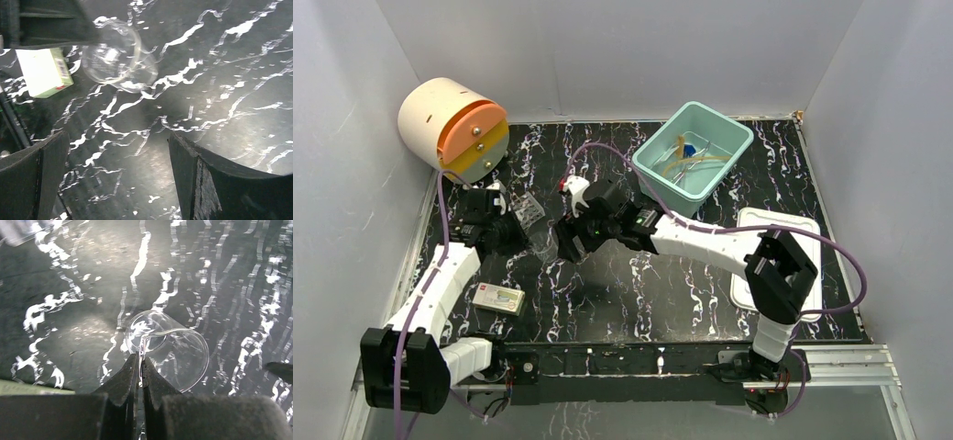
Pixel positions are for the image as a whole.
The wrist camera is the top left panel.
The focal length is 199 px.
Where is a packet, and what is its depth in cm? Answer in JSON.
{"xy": [48, 68], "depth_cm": 28.6}
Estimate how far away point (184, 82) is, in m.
0.260
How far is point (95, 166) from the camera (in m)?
0.297
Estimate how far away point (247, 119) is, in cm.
23.8
